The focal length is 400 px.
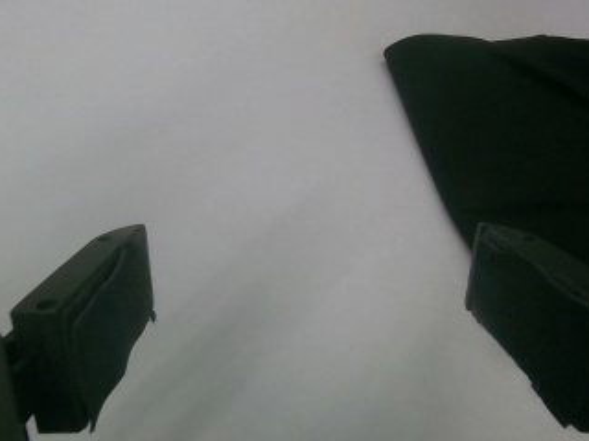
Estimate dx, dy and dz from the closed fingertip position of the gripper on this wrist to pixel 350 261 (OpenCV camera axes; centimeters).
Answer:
(2.2, 1.1, 6.4)

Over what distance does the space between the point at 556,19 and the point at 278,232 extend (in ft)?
0.932

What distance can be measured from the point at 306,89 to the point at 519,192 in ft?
0.408

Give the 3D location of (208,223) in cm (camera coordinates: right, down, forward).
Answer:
(-3.8, 0.1, 17.4)

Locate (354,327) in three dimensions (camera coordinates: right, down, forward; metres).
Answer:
(0.024, 0.044, 0.164)

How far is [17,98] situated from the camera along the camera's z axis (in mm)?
186

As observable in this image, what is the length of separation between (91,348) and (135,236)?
1.10 inches

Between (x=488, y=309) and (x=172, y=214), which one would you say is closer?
(x=488, y=309)

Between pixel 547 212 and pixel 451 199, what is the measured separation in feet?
0.163

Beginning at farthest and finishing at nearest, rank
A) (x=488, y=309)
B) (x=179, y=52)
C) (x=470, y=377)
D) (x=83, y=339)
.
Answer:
(x=179, y=52), (x=470, y=377), (x=488, y=309), (x=83, y=339)

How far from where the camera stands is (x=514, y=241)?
0.286ft

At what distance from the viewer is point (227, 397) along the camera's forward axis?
14.3 cm

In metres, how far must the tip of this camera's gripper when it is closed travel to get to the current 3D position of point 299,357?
0.061

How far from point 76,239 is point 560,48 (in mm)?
303

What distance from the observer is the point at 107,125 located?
18.8cm

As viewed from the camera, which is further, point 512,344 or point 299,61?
point 299,61

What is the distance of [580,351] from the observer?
0.069m

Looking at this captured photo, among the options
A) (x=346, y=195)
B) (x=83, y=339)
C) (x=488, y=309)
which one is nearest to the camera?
(x=83, y=339)

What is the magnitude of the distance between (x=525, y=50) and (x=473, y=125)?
0.075 meters

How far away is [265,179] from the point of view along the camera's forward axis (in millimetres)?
191

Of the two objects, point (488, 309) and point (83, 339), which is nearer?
point (83, 339)

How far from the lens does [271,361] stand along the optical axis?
0.152 meters

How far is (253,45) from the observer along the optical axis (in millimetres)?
234

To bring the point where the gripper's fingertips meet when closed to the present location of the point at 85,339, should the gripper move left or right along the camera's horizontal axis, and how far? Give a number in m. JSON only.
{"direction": "left", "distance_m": 0.038}

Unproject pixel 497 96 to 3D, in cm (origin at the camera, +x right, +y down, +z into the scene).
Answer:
(11.7, -7.2, 23.8)

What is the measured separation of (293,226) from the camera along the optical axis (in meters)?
0.181

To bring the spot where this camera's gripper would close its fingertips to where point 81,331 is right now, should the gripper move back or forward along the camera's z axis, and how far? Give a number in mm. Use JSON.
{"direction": "back", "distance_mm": 49}
